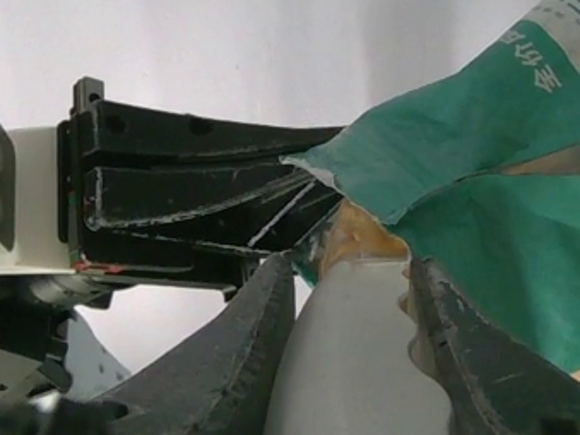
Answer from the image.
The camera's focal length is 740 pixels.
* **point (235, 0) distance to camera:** 753 mm
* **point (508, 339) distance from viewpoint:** 96 mm
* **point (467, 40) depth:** 798 mm
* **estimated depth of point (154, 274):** 313 mm
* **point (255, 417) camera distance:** 87 mm
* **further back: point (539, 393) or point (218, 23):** point (218, 23)
